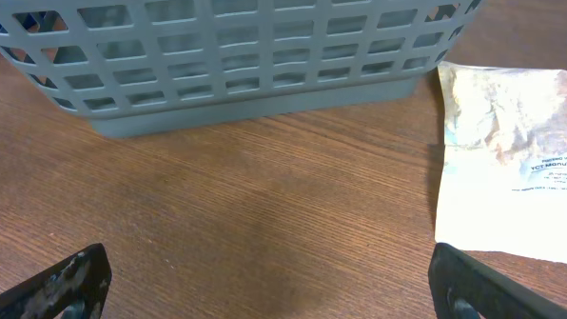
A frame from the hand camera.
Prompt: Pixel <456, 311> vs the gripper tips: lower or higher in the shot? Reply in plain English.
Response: In the shot, pixel <456, 311> appears lower than the gripper tips.

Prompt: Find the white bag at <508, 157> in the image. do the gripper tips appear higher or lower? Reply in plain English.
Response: In the image, the gripper tips appear lower than the white bag at <508, 157>.

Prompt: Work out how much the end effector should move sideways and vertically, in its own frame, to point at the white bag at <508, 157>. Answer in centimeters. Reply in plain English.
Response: Aligning the claw with the white bag at <508, 157> in the tool frame takes 17.2 cm right and 2.9 cm down.

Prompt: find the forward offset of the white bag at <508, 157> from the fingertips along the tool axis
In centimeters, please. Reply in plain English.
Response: The approach-axis offset between the TCP and the white bag at <508, 157> is 13.0 cm.

